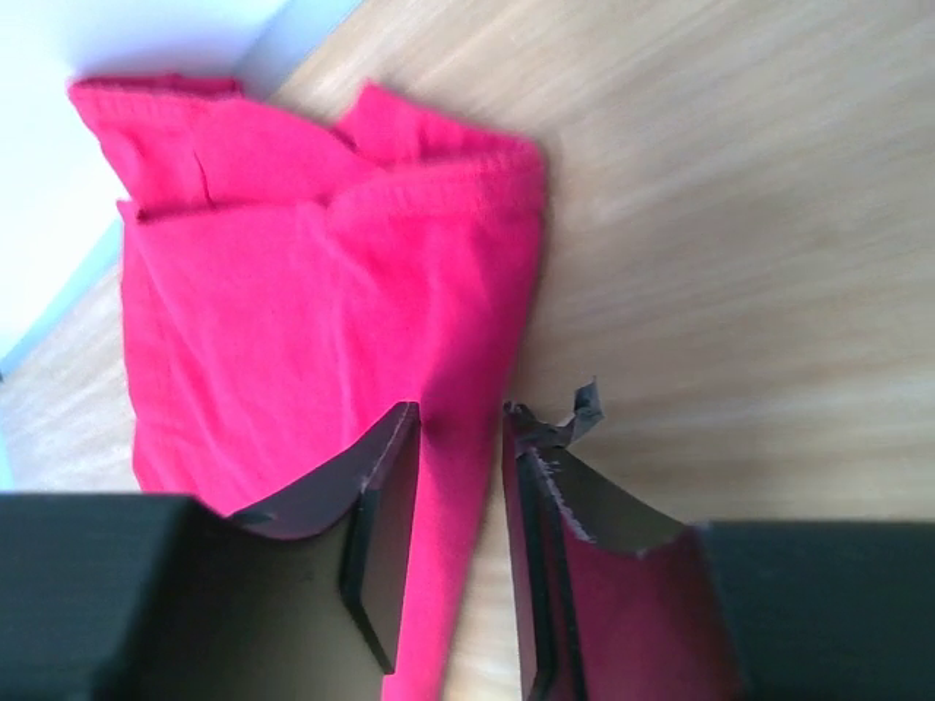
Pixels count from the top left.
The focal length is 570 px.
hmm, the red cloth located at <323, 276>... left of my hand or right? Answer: left
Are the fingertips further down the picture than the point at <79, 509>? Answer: no
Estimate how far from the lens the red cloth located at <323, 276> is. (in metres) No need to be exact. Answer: 0.18
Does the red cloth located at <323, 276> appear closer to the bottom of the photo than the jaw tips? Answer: no
